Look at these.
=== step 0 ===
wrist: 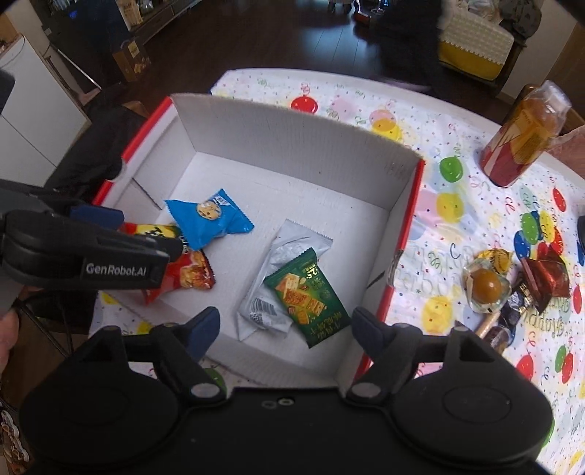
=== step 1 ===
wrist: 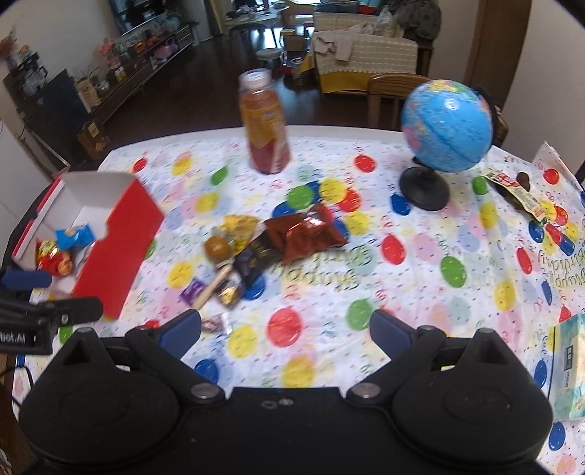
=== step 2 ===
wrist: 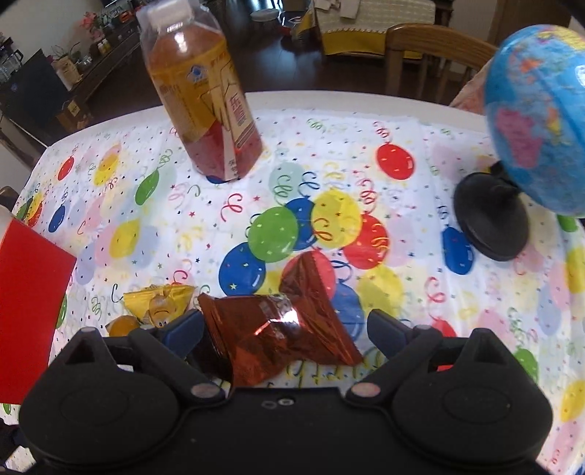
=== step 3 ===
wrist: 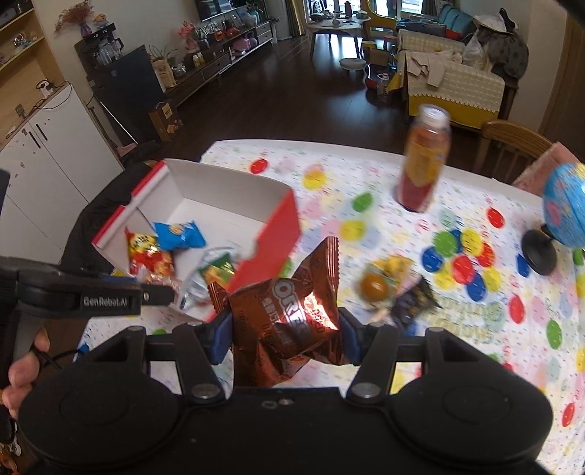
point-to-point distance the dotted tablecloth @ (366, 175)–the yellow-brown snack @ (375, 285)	24.9 cm
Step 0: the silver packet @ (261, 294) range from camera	25.6 cm
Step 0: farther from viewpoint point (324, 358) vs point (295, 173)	point (295, 173)
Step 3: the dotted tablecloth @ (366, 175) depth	50.7 cm
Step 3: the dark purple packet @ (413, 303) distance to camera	33.0 cm
